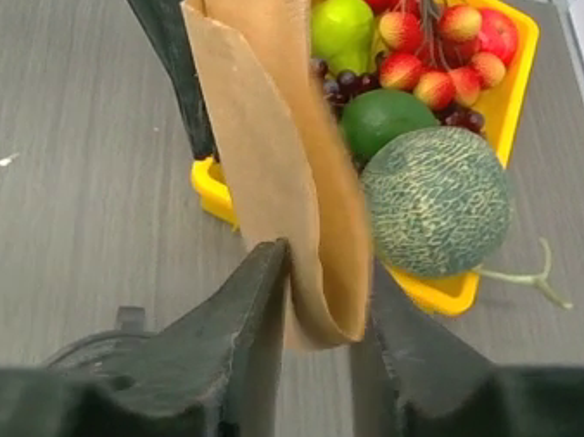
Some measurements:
the green melon located at (x=436, y=183) left/right of gripper ... Right
fingertip plane to the green melon located at (x=436, y=183) ... 23 cm
